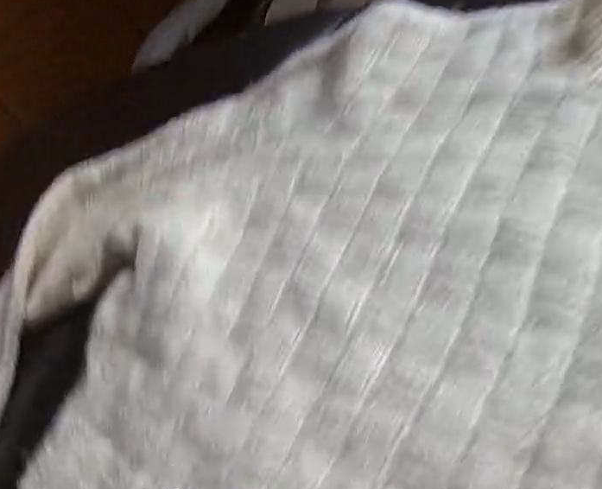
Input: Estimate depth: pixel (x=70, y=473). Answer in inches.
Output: 7.6 in
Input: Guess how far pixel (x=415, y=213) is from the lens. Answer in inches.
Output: 7.2 in
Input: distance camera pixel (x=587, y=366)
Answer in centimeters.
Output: 12.1 cm
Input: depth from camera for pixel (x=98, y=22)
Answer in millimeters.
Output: 1132 mm
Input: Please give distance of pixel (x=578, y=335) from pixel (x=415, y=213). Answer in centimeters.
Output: 7.5 cm
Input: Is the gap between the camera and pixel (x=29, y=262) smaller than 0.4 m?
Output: Yep
